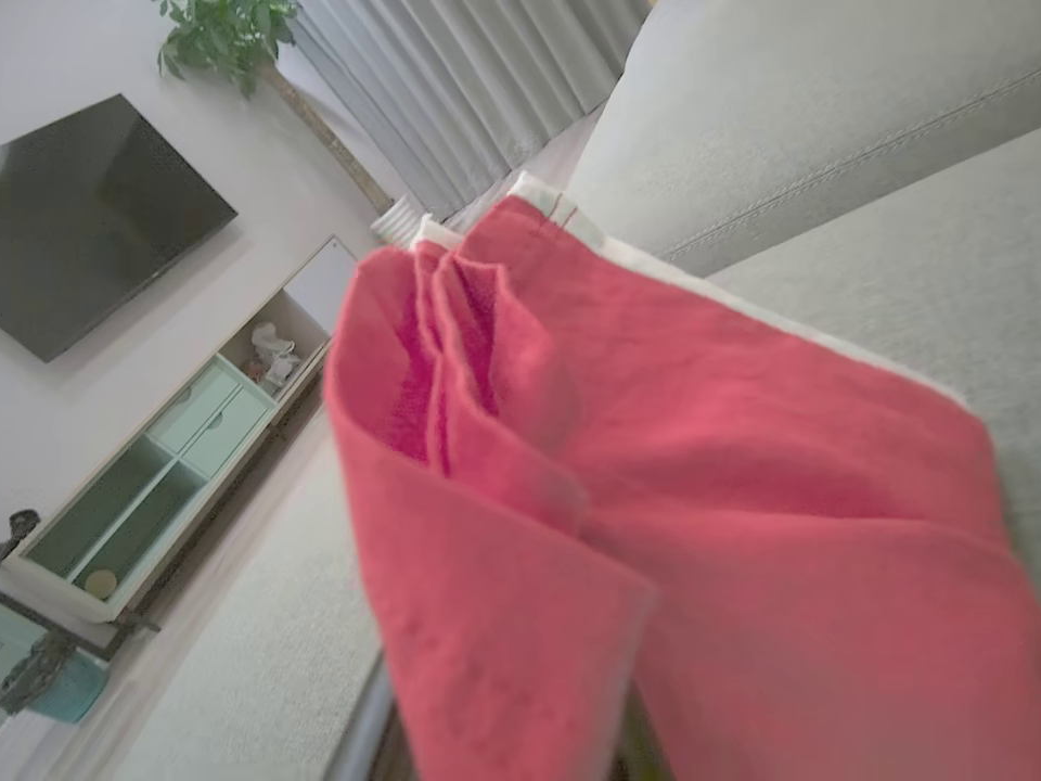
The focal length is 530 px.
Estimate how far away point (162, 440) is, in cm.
198.3
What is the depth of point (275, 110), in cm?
318.6
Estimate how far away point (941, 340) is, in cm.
17.7
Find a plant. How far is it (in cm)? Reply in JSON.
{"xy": [229, 34], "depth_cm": 278.1}
